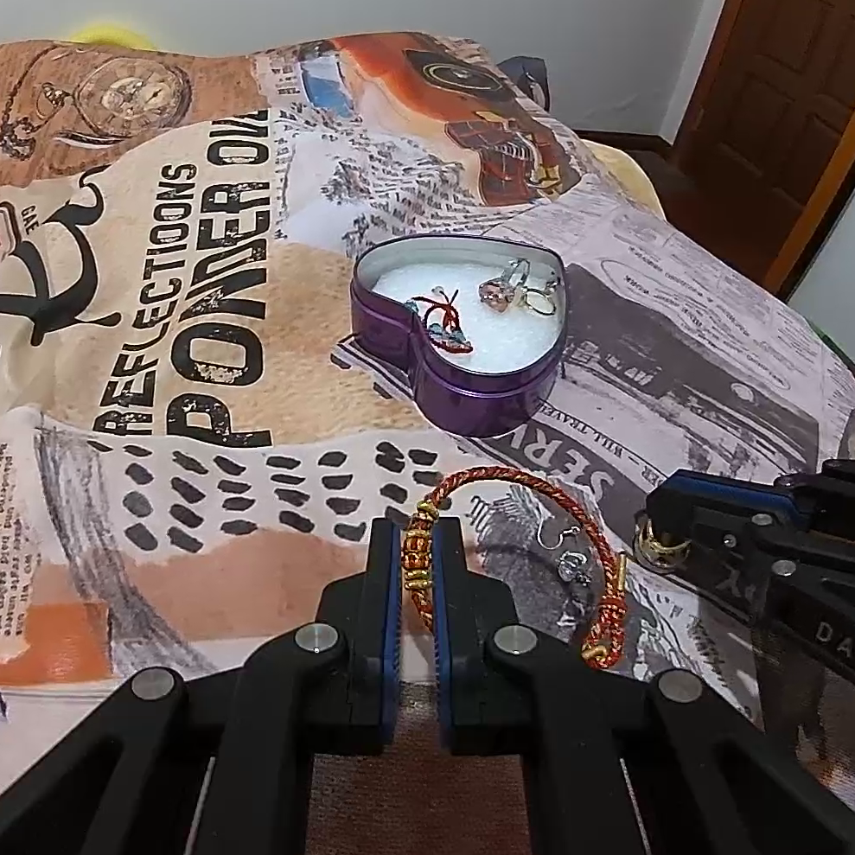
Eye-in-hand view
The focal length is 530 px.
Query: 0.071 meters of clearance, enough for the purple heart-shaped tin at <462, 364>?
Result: No.
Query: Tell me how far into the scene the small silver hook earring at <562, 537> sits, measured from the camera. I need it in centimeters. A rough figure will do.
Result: 18
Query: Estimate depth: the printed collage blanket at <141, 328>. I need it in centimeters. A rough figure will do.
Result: 22
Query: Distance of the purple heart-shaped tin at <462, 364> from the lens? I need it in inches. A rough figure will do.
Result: 8
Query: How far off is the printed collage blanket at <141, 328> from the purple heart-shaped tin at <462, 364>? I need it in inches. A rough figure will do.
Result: 6
